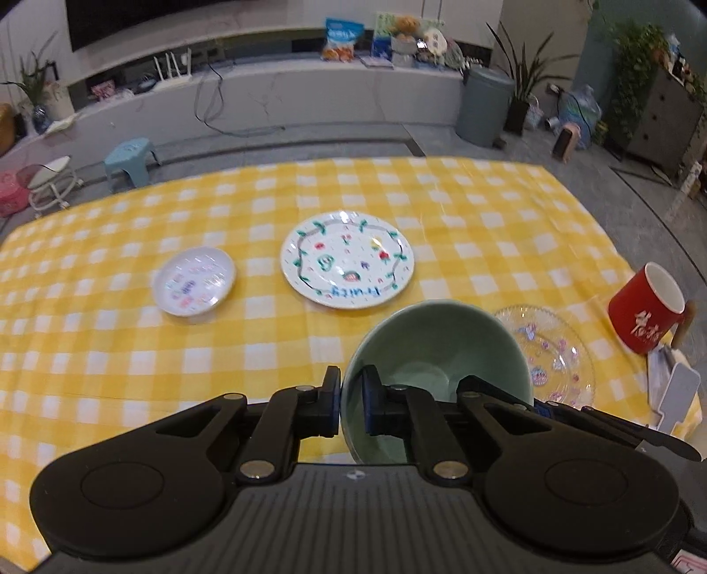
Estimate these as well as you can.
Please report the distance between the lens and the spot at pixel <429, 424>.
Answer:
8.0 cm
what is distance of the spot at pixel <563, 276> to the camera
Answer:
38.8 cm
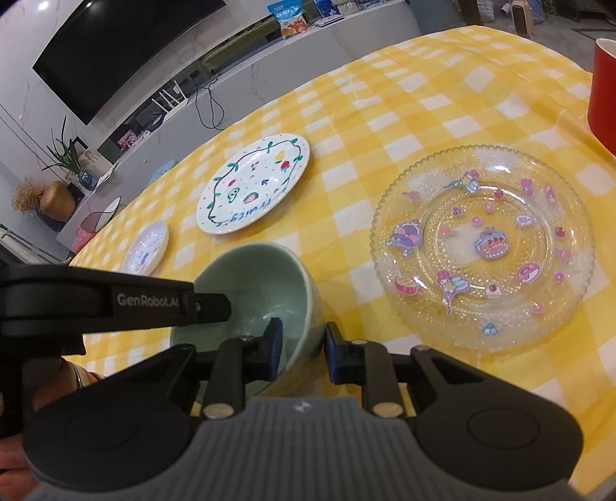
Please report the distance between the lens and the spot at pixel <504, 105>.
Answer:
20.2 cm
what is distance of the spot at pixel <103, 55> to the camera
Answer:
109.9 cm
